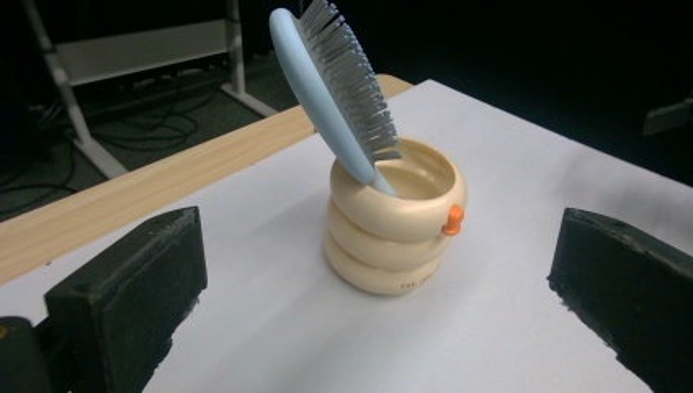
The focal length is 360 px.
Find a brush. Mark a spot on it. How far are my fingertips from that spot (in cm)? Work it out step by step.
Where the fingertips would meet: at (376, 220), depth ≈ 11.4 cm
Brush: at (324, 61), depth ≈ 17.6 cm
Ahead = object depth − fingertip depth = 17.6 − 11.4 = 6.2 cm
Right of the fingertips ≈ -2.1 cm
Down from the fingertips ≈ -7.4 cm
Straight-line distance = √(ahead² + right² + down²) = √(6.2² + (-2.1)² + (-7.4)²) = 9.9 cm
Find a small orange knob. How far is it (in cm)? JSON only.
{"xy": [455, 216], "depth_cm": 23.7}
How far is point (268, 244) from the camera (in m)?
0.32
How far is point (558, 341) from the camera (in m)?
0.28
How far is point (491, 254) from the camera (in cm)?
34.2
